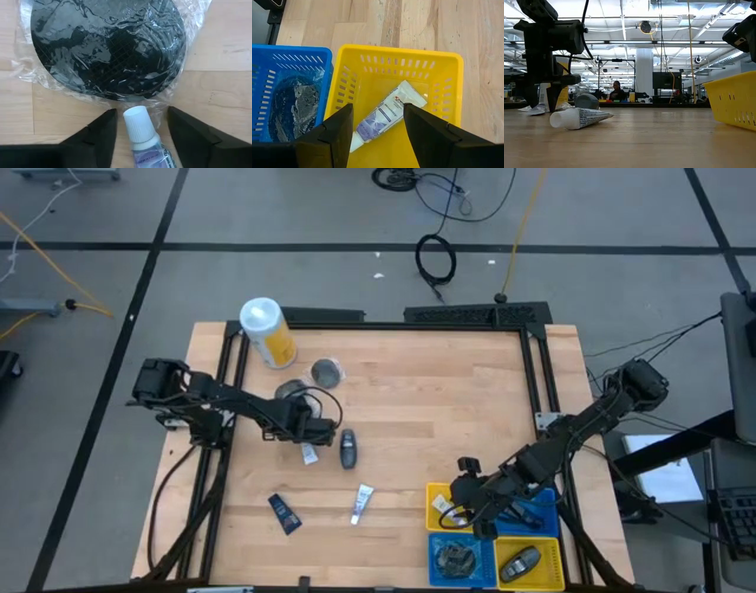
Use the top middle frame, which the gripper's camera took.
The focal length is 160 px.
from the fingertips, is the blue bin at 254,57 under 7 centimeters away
No.
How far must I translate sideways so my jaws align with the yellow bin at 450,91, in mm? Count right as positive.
+66
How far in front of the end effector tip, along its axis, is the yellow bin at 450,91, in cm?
3
